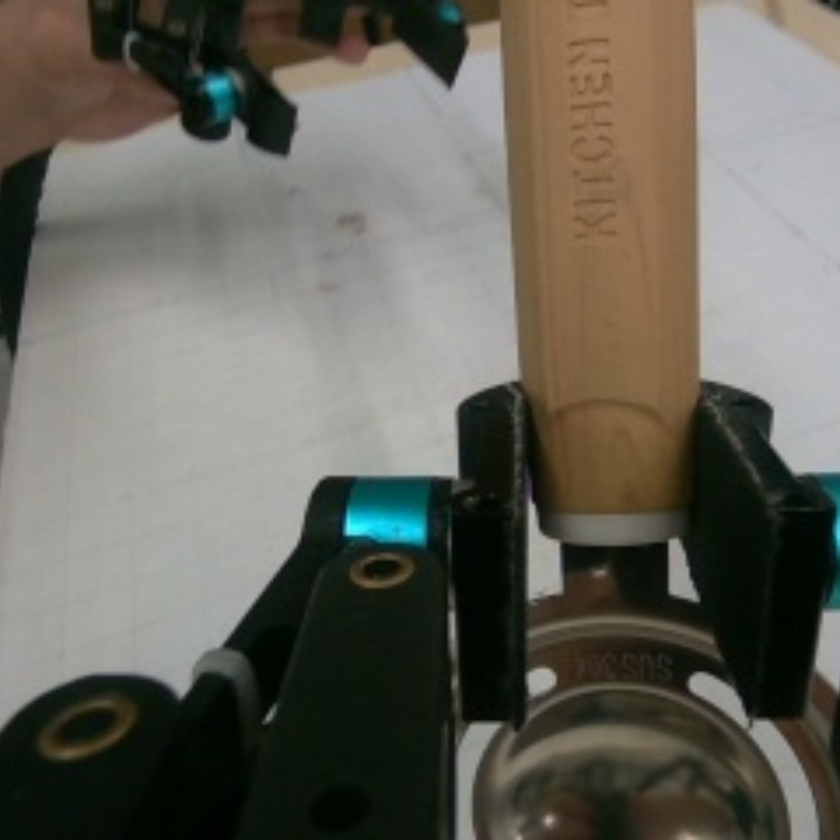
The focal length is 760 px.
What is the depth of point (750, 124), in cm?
45.6
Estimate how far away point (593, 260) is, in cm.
9.5
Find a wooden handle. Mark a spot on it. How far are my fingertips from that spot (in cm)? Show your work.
Where the fingertips would meet: at (587, 463), depth ≈ 11.2 cm
Wooden handle: at (596, 54), depth ≈ 9.1 cm
Forward = object depth - fingertip depth = 9.1 - 11.2 = -2.1 cm
Right of the fingertips ≈ 0.0 cm
Down from the fingertips ≈ -5.0 cm
Distance = √(forward² + right² + down²) = √((-2.1)² + 0.0² + (-5.0)²) = 5.4 cm
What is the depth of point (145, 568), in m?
0.269
